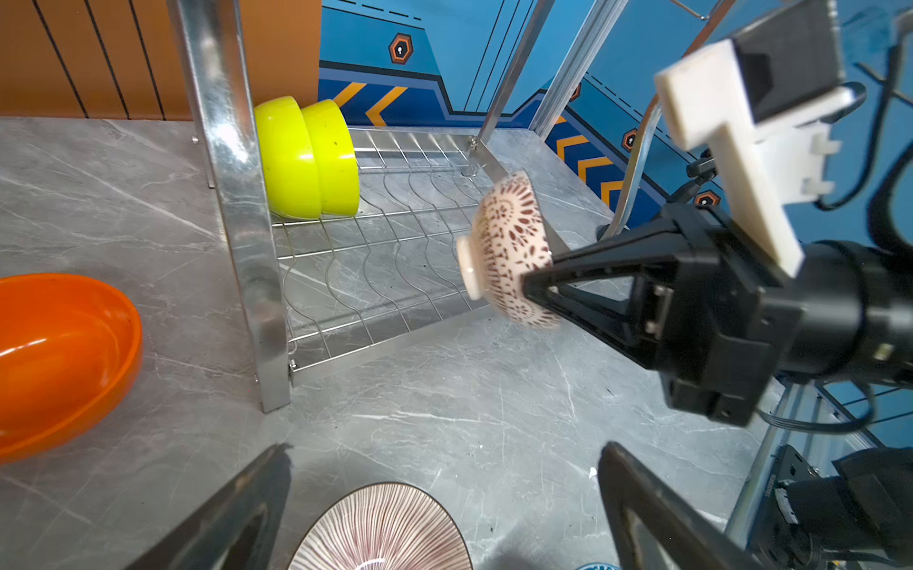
the striped bowl located at <379, 533> horizontal side vs hand: left
gripper approach distance the striped bowl located at <379, 533> (cm): 6.1
